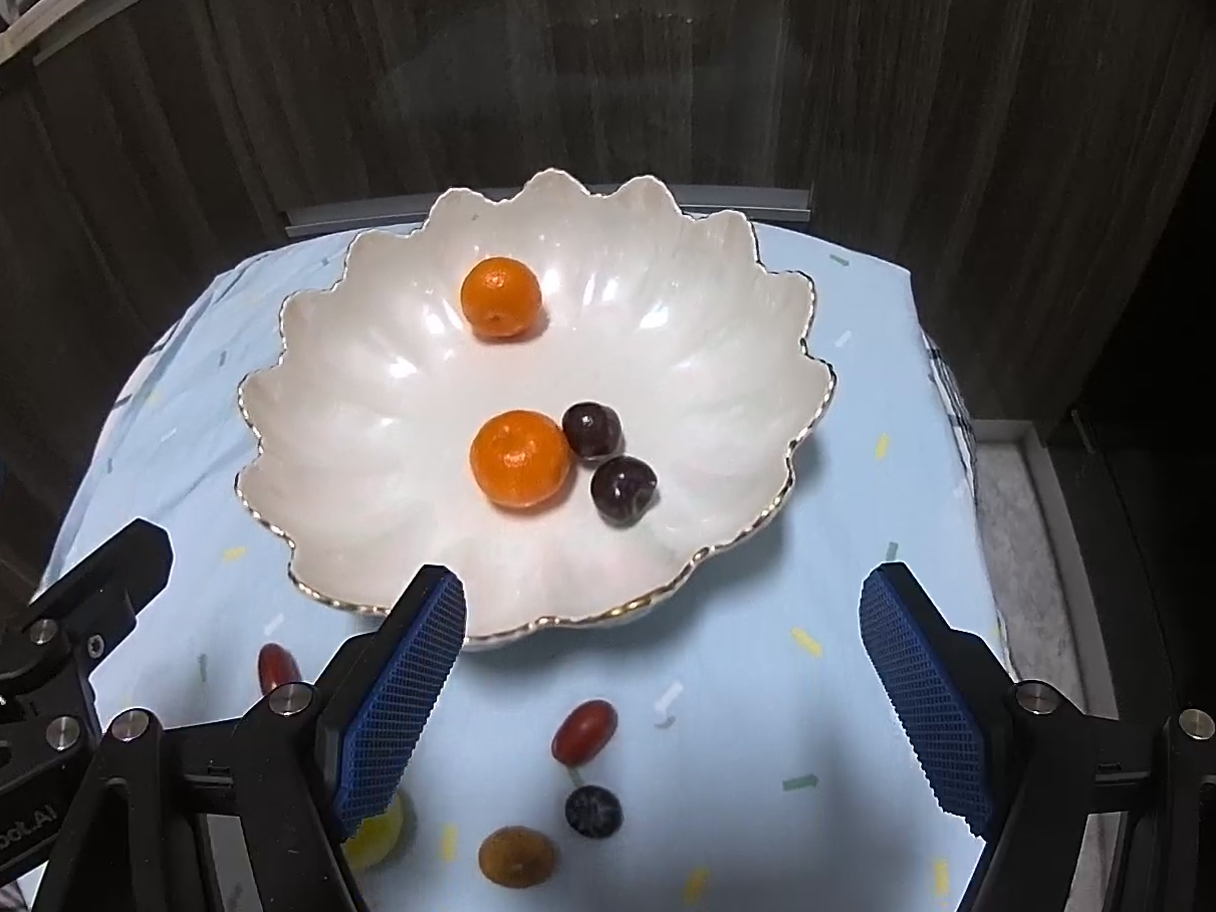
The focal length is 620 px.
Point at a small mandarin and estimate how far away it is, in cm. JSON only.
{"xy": [499, 295], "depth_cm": 33.7}
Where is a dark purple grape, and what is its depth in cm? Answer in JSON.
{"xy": [622, 485], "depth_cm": 27.2}
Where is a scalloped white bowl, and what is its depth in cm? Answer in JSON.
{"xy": [672, 326], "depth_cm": 35.5}
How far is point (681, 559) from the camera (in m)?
0.237
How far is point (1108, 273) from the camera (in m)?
0.588
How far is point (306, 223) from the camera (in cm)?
60.9
